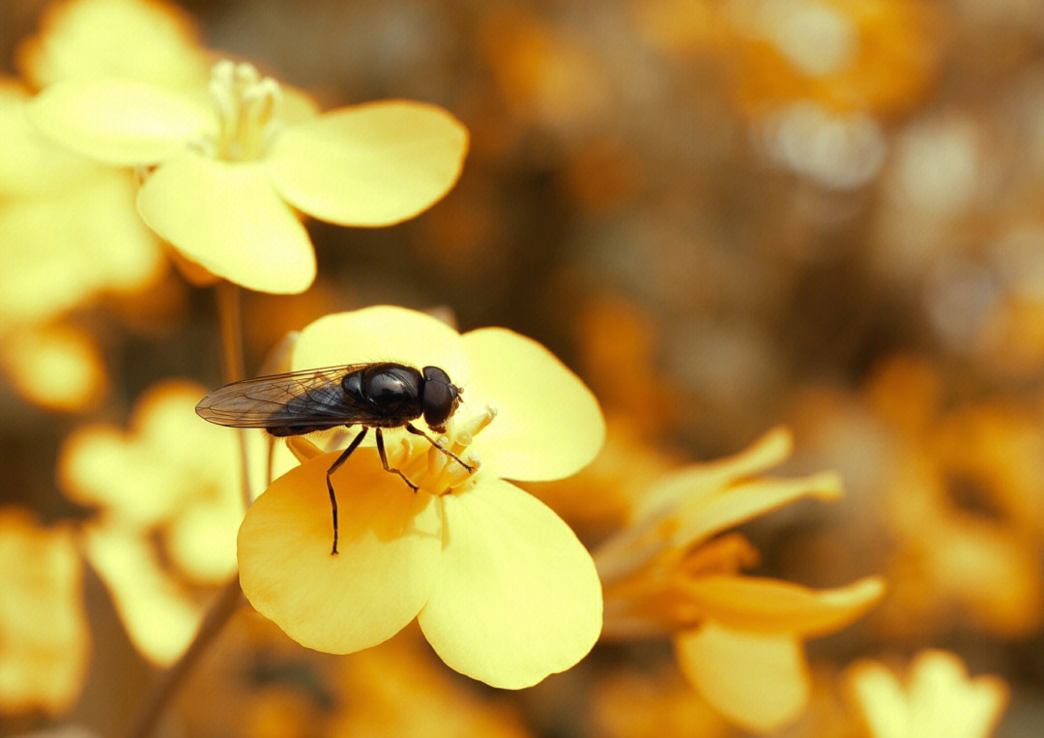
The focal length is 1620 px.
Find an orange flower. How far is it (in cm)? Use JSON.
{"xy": [713, 591], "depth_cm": 6.1}
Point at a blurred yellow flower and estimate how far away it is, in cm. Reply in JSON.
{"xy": [258, 164], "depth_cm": 5.9}
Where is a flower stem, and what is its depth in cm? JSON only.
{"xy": [234, 360], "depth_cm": 6.1}
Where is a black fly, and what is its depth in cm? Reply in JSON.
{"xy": [340, 406], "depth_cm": 5.6}
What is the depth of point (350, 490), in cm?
5.3
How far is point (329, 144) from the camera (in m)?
0.060
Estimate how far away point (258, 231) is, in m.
0.055
